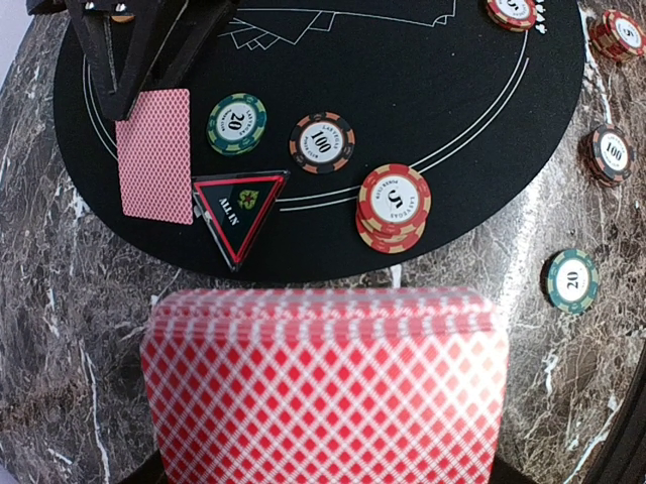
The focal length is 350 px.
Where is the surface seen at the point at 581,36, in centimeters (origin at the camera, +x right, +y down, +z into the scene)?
(20.7, -16.0, 17.8)

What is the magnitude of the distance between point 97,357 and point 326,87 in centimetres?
27.0

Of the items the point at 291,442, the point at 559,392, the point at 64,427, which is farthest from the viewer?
the point at 64,427

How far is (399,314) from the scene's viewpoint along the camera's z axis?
5.3 centimetres

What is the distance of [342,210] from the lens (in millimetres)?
204

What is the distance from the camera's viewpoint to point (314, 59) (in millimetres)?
210

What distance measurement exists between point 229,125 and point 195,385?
0.612 ft

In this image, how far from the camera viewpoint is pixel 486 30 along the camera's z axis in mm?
191

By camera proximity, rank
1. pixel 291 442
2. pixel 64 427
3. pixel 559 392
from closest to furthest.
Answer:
pixel 291 442
pixel 559 392
pixel 64 427

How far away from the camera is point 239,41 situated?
0.220m

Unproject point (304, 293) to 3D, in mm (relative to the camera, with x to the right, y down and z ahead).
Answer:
(-2, 9, 61)

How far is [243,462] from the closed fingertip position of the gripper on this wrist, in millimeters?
45

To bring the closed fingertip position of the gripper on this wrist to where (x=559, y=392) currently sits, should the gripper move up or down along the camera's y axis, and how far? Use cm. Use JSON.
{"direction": "down", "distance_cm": 4.7}

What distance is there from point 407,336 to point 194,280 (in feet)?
0.645

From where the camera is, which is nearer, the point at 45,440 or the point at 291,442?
the point at 291,442

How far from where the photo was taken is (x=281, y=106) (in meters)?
0.213

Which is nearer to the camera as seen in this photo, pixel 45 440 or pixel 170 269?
pixel 170 269

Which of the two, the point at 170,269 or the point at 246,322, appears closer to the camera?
the point at 246,322

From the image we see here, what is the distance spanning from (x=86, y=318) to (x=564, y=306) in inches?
13.80

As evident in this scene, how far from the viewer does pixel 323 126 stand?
205 millimetres

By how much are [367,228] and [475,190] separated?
0.071 m

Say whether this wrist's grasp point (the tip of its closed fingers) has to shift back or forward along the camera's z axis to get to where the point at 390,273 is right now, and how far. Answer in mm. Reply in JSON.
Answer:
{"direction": "forward", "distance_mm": 108}

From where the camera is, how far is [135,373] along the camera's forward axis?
0.228 metres

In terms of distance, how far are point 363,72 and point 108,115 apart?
157mm

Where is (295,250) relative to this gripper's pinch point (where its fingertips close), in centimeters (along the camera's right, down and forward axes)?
(-1.4, -5.0, 11.6)

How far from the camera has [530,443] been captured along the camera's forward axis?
0.180m

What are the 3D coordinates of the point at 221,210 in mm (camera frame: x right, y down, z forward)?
(-58, -21, 212)
